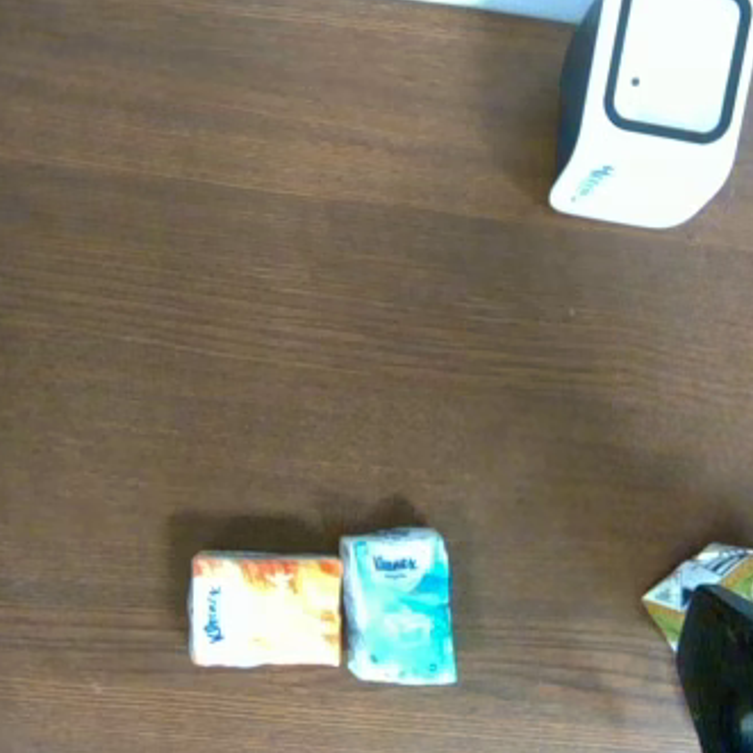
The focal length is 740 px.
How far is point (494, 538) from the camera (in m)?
0.411
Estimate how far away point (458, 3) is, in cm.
48.7
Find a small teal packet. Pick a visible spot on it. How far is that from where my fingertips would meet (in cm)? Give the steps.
Where the fingertips would meet: at (317, 632), depth ≈ 9.5 cm
Small teal packet: at (394, 560), depth ≈ 37.1 cm
Ahead = object depth - fingertip depth = 37.1 - 9.5 = 27.6 cm
Right of the fingertips ≈ 3.6 cm
Down from the fingertips ≈ 6.2 cm
Total distance = √(ahead² + right² + down²) = √(27.6² + 3.6² + 6.2²) = 28.5 cm
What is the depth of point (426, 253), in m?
0.446
